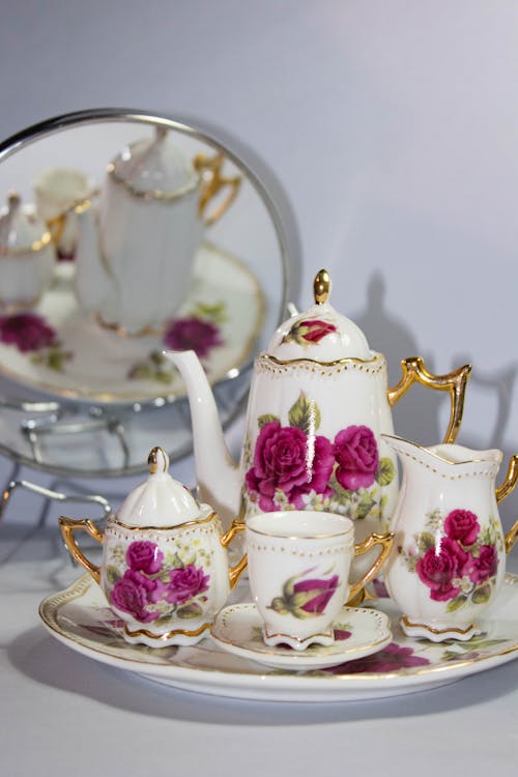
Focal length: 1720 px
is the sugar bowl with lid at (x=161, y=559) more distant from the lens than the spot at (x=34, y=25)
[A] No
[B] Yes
A
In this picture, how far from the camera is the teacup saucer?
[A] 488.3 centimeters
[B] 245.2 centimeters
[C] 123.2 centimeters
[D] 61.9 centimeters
D
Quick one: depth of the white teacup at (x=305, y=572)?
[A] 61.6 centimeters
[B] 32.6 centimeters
A
